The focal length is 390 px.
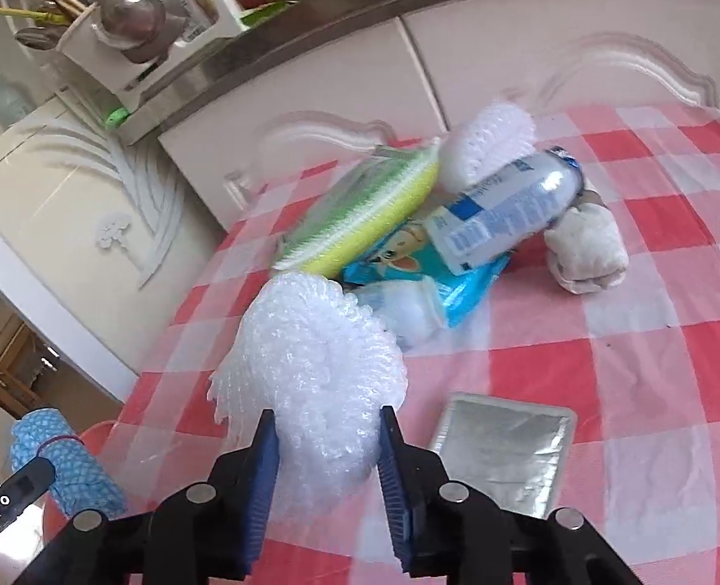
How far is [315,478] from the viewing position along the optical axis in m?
0.108

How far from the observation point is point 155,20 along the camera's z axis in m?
0.323

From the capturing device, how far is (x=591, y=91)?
31.8cm

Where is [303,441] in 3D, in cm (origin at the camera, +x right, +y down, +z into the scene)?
(-1.6, 4.4, 10.7)

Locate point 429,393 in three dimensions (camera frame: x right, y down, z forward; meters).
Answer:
(0.037, 0.052, 0.195)

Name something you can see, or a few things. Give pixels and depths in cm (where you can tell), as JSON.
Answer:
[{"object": "silver foil pouch", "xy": [504, 453], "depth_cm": 14.8}, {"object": "white foam net", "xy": [315, 365]}, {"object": "table", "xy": [681, 352]}, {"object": "blue wrapper", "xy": [435, 277]}, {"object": "rolled white cloth", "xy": [586, 251], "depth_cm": 17.6}, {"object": "green-striped sponge", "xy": [365, 207], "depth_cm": 20.0}]

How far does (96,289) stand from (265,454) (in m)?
0.547

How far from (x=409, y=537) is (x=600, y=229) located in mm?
181

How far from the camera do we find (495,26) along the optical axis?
30.5 cm

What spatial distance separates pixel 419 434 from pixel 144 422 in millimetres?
237

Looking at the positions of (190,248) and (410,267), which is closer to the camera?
(410,267)

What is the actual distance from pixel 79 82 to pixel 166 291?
413 millimetres

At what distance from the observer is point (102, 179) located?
506mm

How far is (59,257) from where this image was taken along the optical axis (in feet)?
1.435

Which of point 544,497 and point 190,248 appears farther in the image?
point 190,248

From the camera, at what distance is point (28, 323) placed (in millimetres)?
367

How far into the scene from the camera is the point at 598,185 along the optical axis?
0.810 feet

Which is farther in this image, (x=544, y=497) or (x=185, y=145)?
(x=185, y=145)
